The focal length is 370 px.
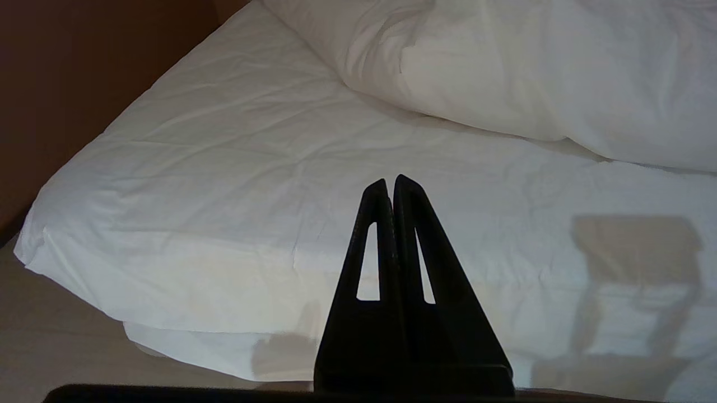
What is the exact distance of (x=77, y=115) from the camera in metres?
1.388

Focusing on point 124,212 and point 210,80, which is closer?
point 124,212

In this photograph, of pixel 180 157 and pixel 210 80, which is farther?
pixel 210 80

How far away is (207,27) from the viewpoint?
7.340ft

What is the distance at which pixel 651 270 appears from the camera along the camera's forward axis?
413 mm

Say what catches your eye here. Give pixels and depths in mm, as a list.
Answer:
- floor (56, 347): 912 mm

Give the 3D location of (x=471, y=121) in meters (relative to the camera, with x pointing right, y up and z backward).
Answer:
(0.171, 0.129, -0.555)

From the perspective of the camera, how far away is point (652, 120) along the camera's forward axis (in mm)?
462

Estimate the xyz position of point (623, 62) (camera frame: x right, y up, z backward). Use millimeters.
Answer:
(325, 177, -447)

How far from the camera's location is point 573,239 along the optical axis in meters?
0.434

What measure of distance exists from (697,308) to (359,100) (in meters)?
0.541

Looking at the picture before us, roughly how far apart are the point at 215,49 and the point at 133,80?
44.01 inches

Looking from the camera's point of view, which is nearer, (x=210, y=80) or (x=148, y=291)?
(x=148, y=291)

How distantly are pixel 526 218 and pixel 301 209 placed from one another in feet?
0.917

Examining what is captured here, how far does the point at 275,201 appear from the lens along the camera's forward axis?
1.563 feet

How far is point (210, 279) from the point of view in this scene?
48.9 cm

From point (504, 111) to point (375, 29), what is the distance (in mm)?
257

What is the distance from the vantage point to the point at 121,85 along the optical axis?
1595 mm
